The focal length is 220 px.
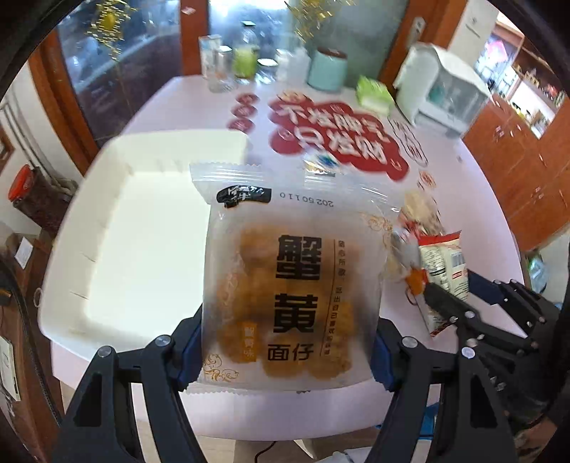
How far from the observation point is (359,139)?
1.434 ft

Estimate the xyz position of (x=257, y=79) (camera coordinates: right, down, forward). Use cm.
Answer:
(-7.7, -47.8, 51.6)

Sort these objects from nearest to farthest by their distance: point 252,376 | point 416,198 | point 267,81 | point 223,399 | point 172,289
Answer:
point 252,376 < point 223,399 < point 172,289 < point 416,198 < point 267,81

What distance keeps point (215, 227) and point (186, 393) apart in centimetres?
23.7

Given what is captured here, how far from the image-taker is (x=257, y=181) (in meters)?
0.09

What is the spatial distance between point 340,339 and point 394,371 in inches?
1.10

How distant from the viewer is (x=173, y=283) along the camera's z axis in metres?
0.25

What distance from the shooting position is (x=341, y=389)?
0.730 ft

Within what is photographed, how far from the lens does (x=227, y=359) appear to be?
7.7 centimetres

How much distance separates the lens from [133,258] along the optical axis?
0.26 meters

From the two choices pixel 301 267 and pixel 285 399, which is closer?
pixel 301 267

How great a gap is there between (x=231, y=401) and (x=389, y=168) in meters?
0.49

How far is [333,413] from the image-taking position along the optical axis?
0.679ft

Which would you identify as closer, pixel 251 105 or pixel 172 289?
pixel 172 289

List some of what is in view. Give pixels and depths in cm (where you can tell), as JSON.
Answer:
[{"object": "white box", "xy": [143, 242], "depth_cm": 26.9}, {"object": "frosted clear snack pack", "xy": [291, 285]}]

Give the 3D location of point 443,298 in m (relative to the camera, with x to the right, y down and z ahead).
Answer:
(0.124, 0.044, 0.133)

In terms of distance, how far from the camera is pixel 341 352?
8.3cm

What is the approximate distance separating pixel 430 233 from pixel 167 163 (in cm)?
44.9
